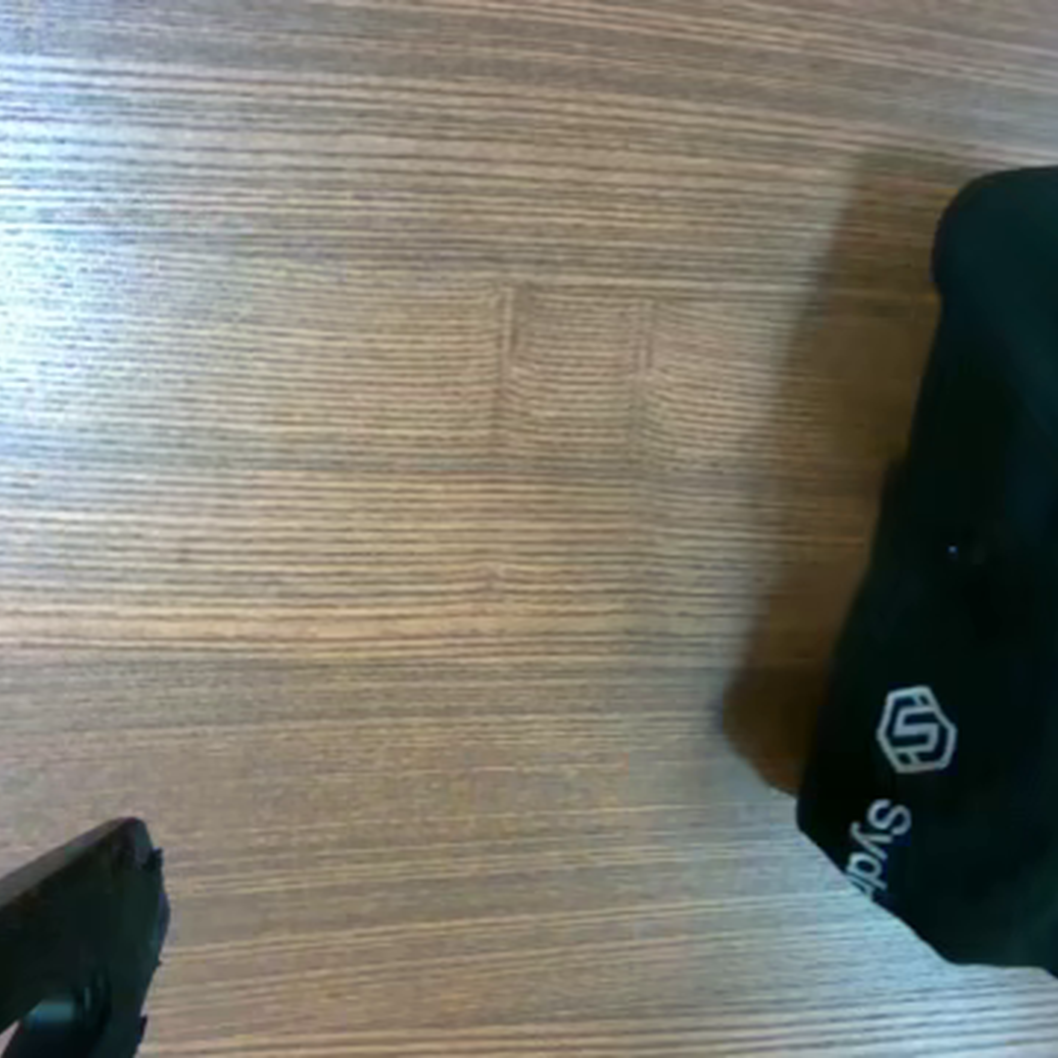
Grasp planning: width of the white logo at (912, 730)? 19 millimeters.
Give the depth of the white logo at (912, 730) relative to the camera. 249 millimeters.
